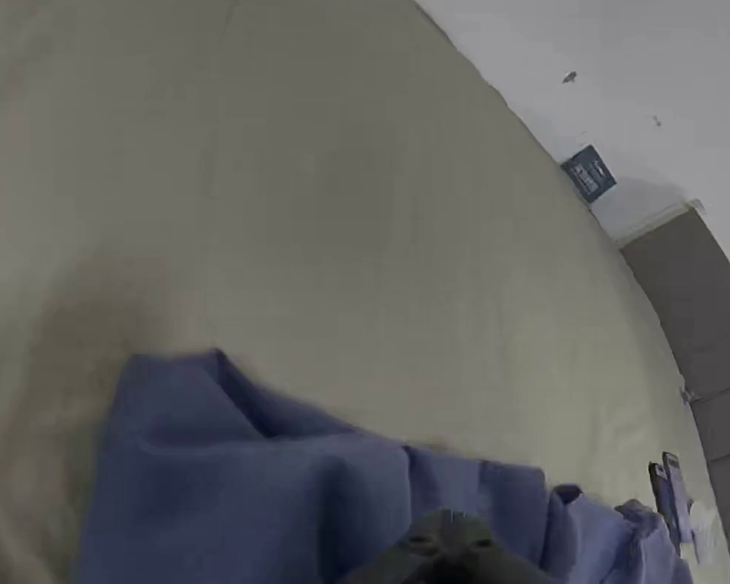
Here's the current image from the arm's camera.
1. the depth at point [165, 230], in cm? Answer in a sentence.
The z-distance from the camera to point [165, 230] is 15.6 cm.
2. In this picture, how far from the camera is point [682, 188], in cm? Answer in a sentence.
Point [682, 188] is at a depth of 109.9 cm.
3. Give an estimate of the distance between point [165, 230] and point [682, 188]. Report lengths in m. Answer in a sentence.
The segment joining point [165, 230] and point [682, 188] has a length of 1.490 m.
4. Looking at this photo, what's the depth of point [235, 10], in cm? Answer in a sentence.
Point [235, 10] is at a depth of 26.2 cm.
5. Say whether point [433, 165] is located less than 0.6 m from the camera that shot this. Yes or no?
Yes
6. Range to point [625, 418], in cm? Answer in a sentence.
The depth of point [625, 418] is 45.4 cm.
